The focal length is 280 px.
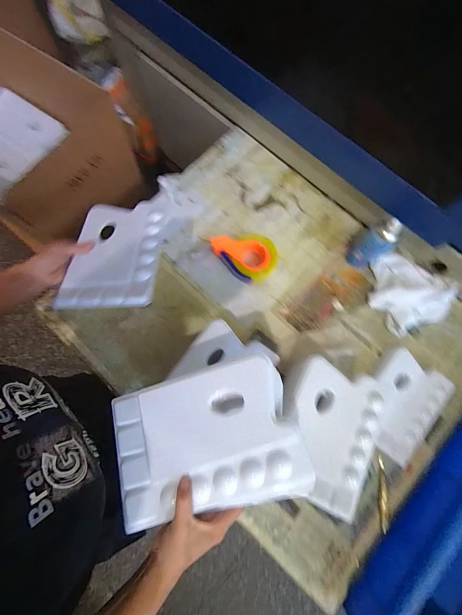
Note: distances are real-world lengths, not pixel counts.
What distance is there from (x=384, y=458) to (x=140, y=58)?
1.50m

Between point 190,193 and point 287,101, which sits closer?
point 287,101

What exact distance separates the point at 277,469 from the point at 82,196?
76.3 centimetres

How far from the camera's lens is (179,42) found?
0.77 m

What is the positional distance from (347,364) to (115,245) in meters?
0.61

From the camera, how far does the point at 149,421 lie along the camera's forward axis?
14.91 inches

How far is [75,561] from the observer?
0.37m

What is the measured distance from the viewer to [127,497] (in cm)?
34.2

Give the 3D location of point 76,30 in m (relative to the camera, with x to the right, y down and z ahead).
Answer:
(-0.704, -1.264, 1.256)

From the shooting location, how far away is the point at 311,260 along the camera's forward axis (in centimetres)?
76.4

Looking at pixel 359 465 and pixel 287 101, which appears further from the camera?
pixel 287 101

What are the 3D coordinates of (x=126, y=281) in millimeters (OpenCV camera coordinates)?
(-174, -44, 460)

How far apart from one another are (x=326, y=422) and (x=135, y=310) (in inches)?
20.59

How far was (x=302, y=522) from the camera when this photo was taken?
24.77 inches

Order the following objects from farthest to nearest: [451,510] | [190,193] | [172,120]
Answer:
[172,120] > [190,193] > [451,510]

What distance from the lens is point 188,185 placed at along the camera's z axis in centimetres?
81.3

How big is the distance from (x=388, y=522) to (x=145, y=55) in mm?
1547

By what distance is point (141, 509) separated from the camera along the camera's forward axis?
338mm

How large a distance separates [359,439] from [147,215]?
1.876 feet

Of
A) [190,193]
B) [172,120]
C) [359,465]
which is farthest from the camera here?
[172,120]

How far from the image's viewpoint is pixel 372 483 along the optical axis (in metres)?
0.65

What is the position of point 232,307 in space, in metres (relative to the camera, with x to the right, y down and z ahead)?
(0.005, 0.001, 0.737)

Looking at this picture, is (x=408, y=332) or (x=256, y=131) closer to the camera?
(x=408, y=332)
